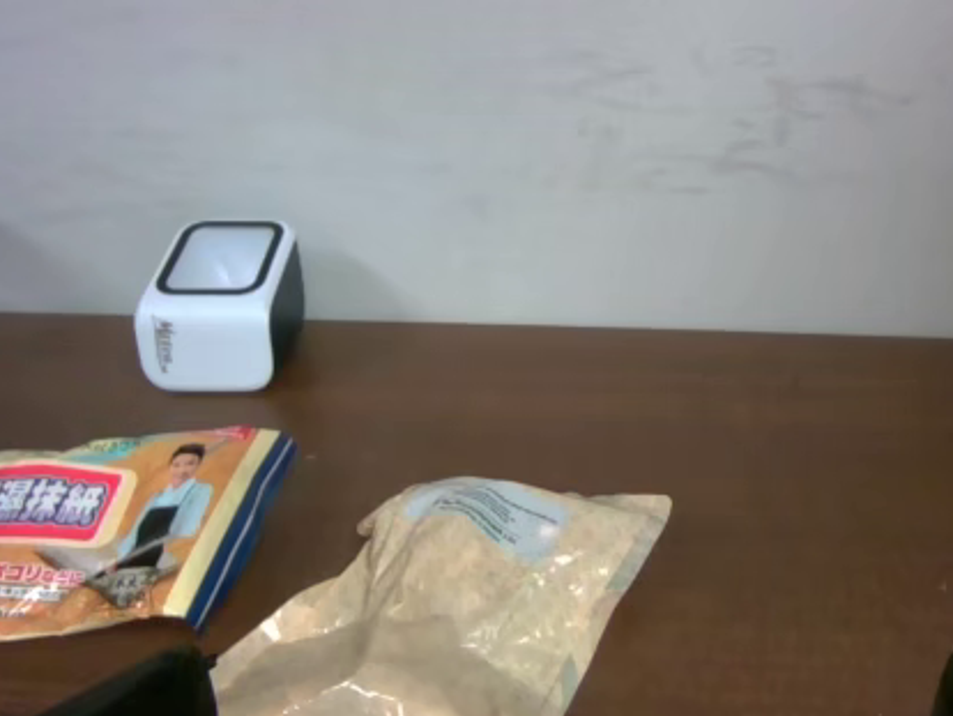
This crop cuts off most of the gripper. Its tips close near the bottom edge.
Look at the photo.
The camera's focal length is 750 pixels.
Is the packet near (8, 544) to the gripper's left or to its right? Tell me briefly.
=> Left, judging by the image.
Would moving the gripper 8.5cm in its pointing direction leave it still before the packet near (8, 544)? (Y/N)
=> Y.
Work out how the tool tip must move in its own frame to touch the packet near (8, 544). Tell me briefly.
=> Move 25.0cm to the left, 11.8cm down and 19.9cm forward.
